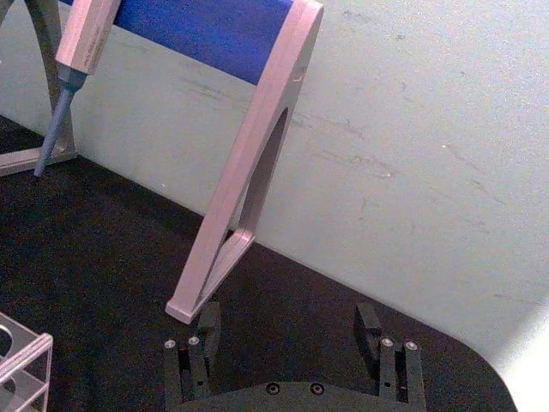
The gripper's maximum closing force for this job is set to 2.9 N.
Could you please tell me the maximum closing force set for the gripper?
2.9 N
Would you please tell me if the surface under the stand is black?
Yes, the surface under the stand is black.
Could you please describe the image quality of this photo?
The image is somewhat grainy, with visible noise in the dark areas.
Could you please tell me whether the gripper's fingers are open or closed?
The gripper's fingers are open, with a gap between them.
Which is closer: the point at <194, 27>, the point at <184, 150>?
The point at <194, 27>
